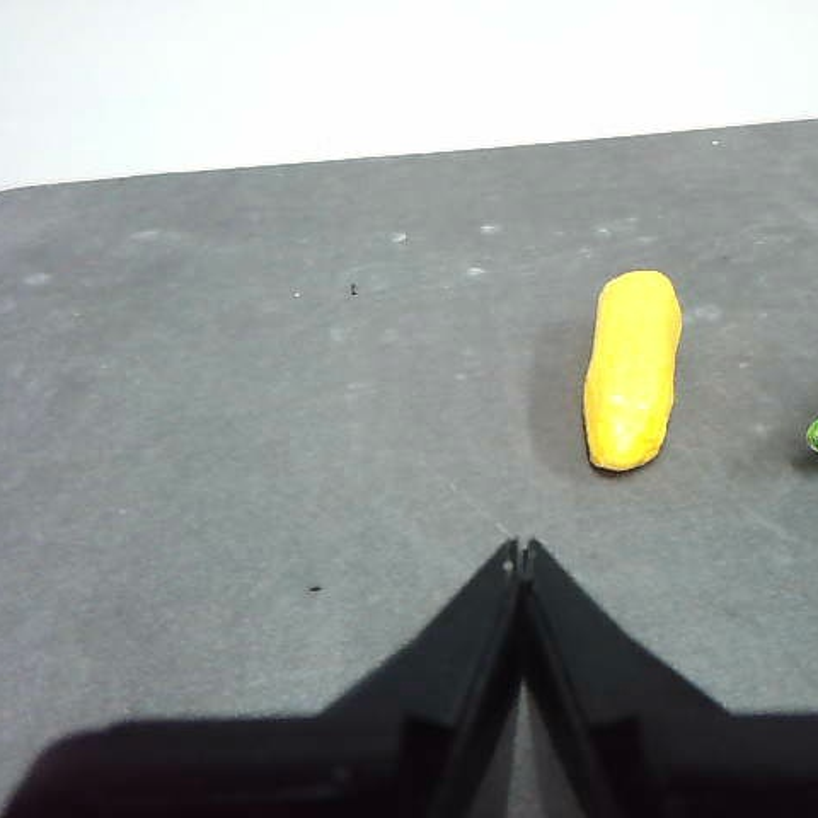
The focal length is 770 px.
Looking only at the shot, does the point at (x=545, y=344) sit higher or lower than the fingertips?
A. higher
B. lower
A

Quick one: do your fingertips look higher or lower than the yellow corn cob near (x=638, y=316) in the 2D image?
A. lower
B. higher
A

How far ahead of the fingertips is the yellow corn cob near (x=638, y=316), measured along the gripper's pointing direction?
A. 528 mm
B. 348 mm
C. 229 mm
C

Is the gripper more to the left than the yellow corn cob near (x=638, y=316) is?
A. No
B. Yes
B

